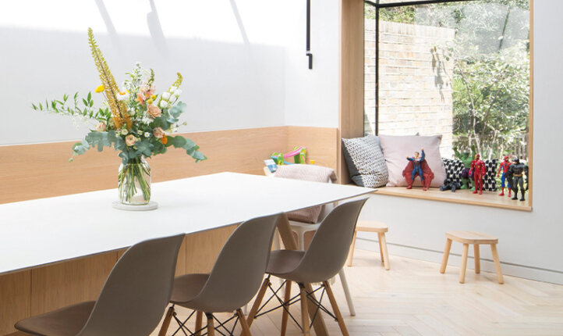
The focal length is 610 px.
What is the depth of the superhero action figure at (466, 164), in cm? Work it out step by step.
Opposite edges: (470, 148), (469, 189)
Real size: about 34.2 cm
Size in pixels = sqrt((470 - 469)^2 + (189 - 148)^2) = 41 px
Distance from the camera = focal length * real size / size in pixels = 610 * 34.2 / 41 = 508.8 cm
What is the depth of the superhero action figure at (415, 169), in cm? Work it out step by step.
Opposite edges: (423, 149), (408, 188)
Real size: about 35.4 cm
Size in pixels = sqrt((423 - 408)^2 + (188 - 149)^2) = 42 px
Distance from the camera = focal length * real size / size in pixels = 610 * 35.4 / 42 = 514.1 cm
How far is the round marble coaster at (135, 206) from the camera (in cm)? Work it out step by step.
Opposite edges: (112, 205), (158, 206)
Real size: about 21.1 cm
Size in pixels = sqrt((158 - 112)^2 + (206 - 205)^2) = 46 px
Distance from the camera = focal length * real size / size in pixels = 610 * 21.1 / 46 = 279.8 cm
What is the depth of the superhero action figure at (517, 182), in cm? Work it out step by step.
Opposite edges: (517, 158), (513, 199)
Real size: about 32.6 cm
Size in pixels = sqrt((517 - 513)^2 + (199 - 158)^2) = 41 px
Distance from the camera = focal length * real size / size in pixels = 610 * 32.6 / 41 = 485.0 cm
